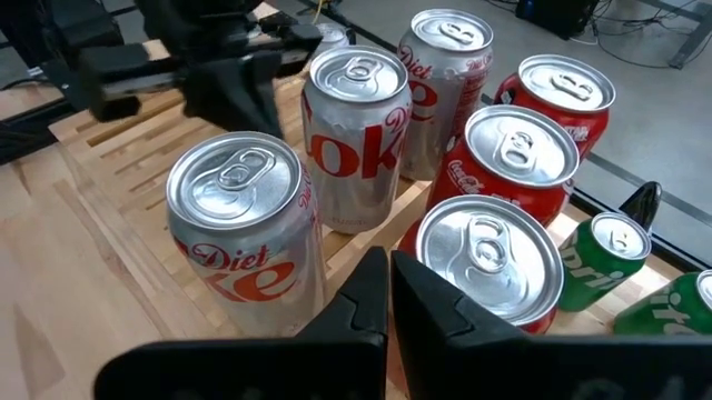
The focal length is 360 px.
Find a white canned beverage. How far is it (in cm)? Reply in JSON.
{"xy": [243, 226], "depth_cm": 13.3}
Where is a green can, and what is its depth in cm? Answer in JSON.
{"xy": [604, 251], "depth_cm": 33.7}
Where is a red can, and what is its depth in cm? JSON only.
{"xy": [557, 87], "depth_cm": 19.7}
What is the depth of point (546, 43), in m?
2.49
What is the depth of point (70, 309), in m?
0.40
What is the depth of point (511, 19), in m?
2.69
